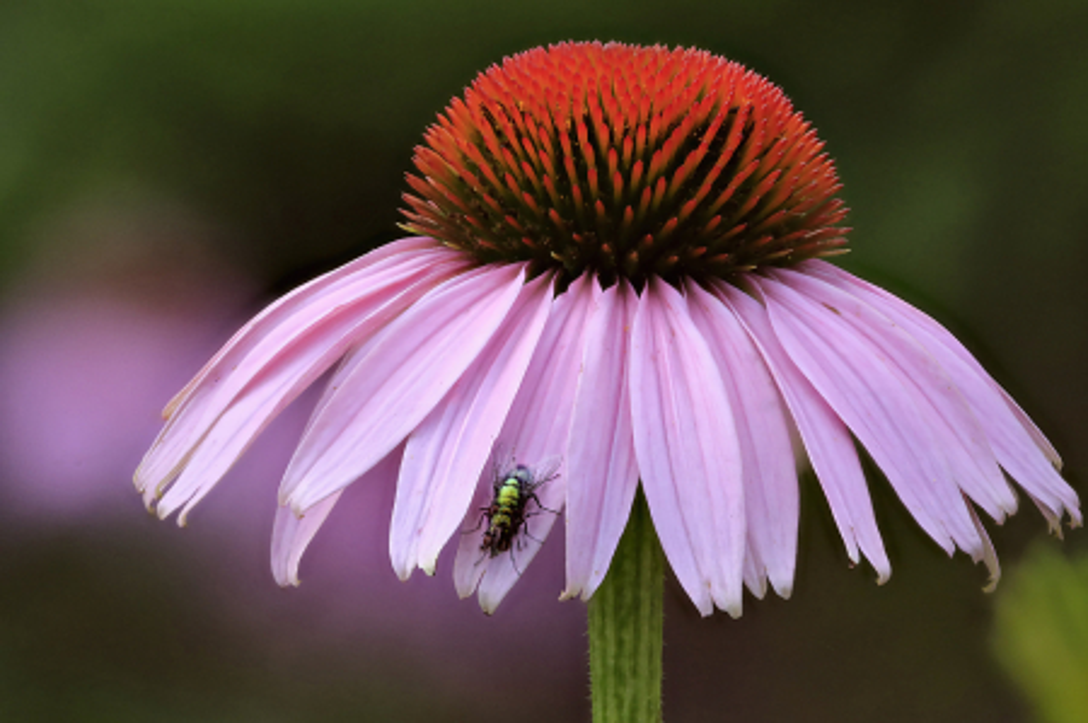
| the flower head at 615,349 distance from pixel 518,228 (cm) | 1.9 |
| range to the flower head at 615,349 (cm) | 10.9 |
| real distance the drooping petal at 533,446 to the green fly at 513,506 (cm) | 0.7 |
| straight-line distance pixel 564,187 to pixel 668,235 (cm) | 1.1 |
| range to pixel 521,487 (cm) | 10.2 |
